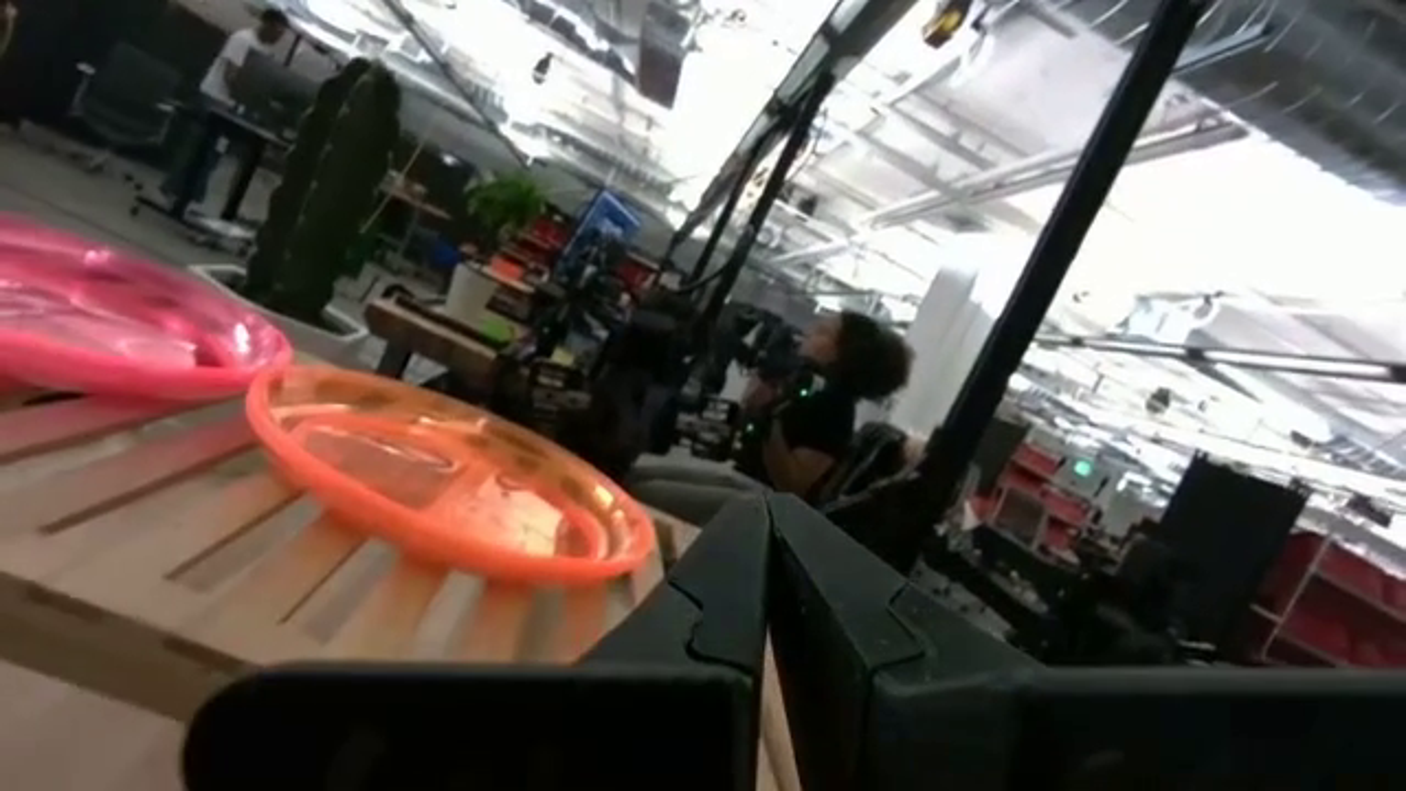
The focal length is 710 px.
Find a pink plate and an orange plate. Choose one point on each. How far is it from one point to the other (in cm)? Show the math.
Pink plate: at (119, 328), depth ≈ 27.1 cm
Orange plate: at (436, 475), depth ≈ 28.1 cm
Gap in the image plane ≈ 13.2 cm
Depth gap = 28.1 − 27.1 = 1.0 cm
Total distance = √(gap in the image plane² + depth gap²) = √(13.2² + 1.0²) = 13.2 cm
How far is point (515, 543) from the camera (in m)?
0.244
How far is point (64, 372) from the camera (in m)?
0.206
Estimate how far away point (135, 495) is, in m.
0.176
